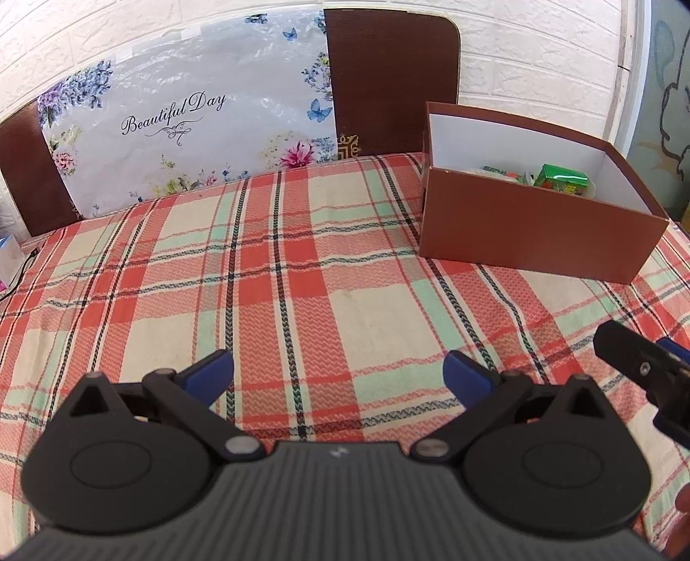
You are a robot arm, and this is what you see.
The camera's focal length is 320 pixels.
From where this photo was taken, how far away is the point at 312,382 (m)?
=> Roughly 0.23 m.
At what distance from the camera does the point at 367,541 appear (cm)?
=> Roughly 4 cm.
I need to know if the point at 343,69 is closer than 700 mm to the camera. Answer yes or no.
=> Yes.
